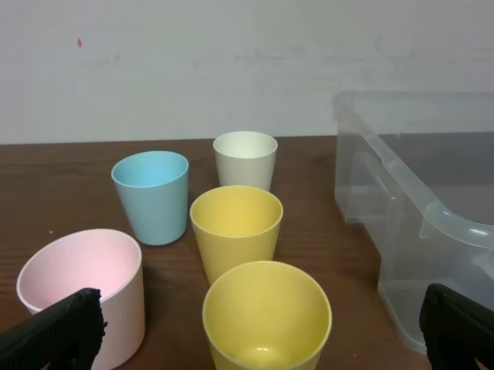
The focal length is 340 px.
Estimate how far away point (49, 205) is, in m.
0.420
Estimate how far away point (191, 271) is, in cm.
32.9
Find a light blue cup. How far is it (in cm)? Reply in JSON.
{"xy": [148, 175], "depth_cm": 36.3}
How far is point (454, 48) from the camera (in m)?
0.554
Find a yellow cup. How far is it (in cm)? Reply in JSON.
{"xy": [236, 212], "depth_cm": 31.8}
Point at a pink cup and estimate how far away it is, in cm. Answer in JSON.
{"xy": [92, 258], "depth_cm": 25.8}
